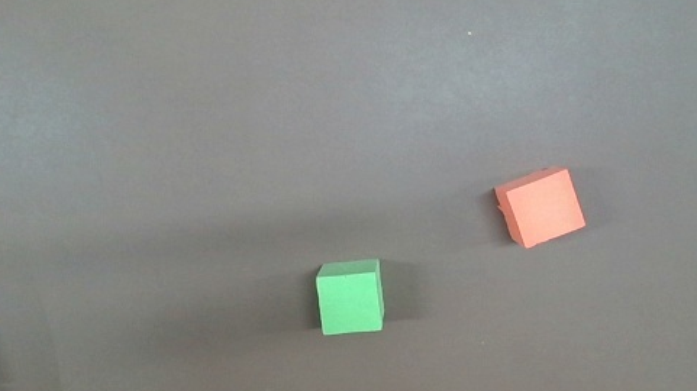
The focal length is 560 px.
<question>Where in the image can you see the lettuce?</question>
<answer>Not in frame.</answer>
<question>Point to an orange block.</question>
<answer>(541, 207)</answer>
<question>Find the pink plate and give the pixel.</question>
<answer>Not visible.</answer>
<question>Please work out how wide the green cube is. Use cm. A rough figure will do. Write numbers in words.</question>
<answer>Six centimetres.</answer>
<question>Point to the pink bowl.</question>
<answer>Not in this picture.</answer>
